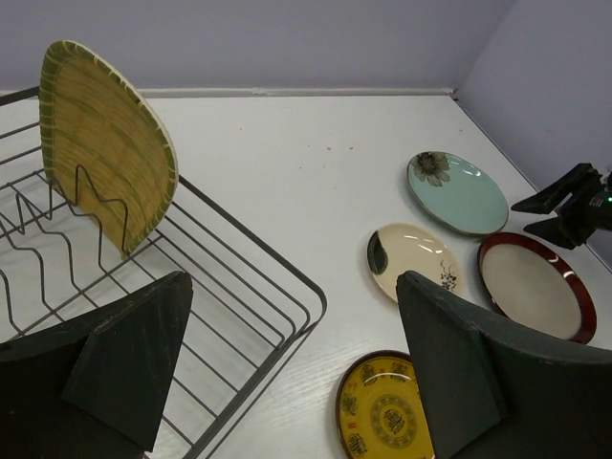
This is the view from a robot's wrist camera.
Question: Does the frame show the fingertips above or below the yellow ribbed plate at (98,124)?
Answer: The fingertips appear below the yellow ribbed plate at (98,124) in the frame.

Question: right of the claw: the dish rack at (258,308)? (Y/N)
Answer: N

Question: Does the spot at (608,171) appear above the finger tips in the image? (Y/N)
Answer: Y.

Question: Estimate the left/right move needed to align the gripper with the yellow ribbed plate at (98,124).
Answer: Roughly 19.5 centimetres left for the yellow ribbed plate at (98,124).

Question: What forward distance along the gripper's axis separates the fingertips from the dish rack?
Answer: Something like 13.0 centimetres.

